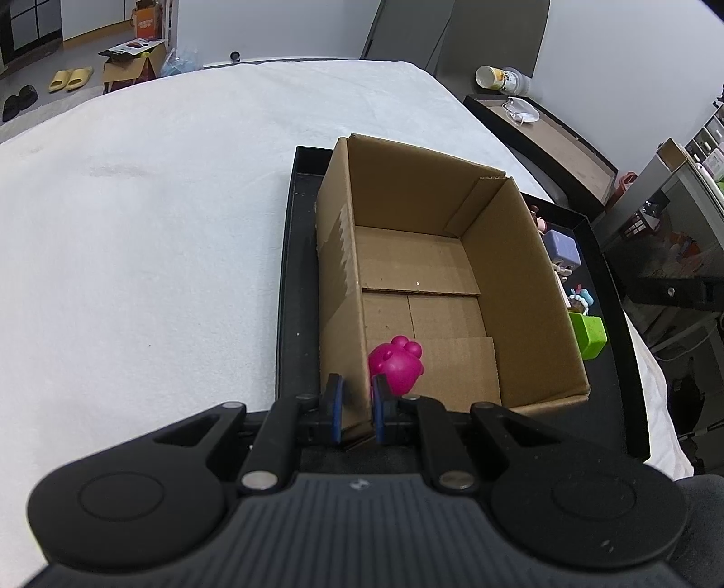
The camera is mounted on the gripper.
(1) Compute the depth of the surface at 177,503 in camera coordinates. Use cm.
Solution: About 4.6 cm.
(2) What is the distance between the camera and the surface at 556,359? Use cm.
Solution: About 20.5 cm.
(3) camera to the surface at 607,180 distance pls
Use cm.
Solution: About 67.6 cm.
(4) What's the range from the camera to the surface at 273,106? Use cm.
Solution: About 39.3 cm.
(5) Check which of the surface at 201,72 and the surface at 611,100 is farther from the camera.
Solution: The surface at 611,100.
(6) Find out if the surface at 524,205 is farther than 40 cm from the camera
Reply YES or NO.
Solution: NO.
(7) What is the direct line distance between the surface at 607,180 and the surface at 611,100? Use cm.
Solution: About 24.8 cm.
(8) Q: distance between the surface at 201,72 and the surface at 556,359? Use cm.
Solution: About 59.4 cm.
